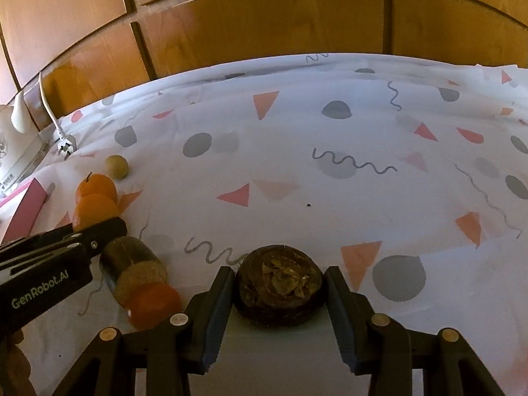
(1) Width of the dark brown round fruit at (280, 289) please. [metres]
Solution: 0.041 m
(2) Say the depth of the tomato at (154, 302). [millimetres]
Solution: 100 mm
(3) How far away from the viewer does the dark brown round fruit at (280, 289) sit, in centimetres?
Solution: 10.2 cm
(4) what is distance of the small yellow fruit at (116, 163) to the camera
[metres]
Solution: 0.195 m
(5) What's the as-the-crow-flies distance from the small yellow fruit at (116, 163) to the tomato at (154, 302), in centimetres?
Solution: 16.0 cm
